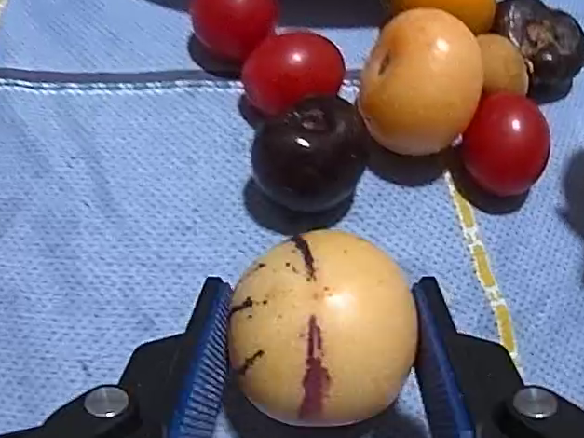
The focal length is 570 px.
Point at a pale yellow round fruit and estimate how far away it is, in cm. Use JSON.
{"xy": [324, 332], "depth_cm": 9.8}
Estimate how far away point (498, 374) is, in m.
0.087
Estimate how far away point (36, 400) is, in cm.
12.3
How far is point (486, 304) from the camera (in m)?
0.154
